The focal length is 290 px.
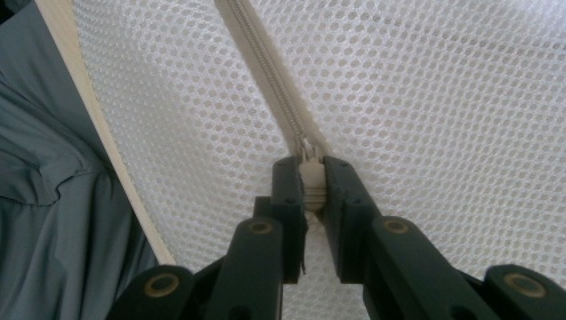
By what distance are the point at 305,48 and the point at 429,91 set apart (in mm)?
59

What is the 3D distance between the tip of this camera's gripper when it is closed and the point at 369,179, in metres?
0.03

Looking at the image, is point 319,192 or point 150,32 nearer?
point 319,192

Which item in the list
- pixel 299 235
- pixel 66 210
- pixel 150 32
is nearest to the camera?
pixel 299 235

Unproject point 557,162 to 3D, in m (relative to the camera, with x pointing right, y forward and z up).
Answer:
(0.123, 0.129, -0.001)

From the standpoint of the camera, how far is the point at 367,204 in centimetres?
7.2

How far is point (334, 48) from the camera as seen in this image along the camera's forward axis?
12.4 cm

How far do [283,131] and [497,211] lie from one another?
10.8 centimetres

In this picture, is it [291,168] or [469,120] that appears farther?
[469,120]

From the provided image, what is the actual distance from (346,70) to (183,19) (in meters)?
0.07

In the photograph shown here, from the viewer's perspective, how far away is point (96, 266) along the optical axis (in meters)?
0.20

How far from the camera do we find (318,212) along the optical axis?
0.315ft

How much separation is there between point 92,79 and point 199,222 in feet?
0.32

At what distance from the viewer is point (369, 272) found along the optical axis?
0.07 m

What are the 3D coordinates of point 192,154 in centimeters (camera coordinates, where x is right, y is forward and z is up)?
(-3.9, 12.7, 0.2)

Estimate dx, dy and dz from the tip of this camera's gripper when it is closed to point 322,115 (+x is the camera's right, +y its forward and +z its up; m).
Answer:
(0.008, 0.010, 0.025)

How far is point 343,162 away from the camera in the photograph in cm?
9.3

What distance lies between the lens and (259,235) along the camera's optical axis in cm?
6.4

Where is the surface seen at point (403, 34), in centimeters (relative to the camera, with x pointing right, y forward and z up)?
(5.3, 12.7, 5.5)

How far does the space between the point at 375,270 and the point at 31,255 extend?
0.785 ft

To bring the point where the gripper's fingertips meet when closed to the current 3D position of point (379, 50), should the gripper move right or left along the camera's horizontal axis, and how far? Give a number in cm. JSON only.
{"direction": "right", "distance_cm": 3.3}

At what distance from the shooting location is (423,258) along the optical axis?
0.06 metres

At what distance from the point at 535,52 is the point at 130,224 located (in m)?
0.27

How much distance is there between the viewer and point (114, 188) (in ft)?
0.72

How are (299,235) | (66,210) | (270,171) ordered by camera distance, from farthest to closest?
(66,210), (270,171), (299,235)

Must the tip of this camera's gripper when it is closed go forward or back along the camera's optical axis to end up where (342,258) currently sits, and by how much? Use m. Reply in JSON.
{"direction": "back", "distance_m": 0.038}

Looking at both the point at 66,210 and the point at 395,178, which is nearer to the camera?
the point at 395,178
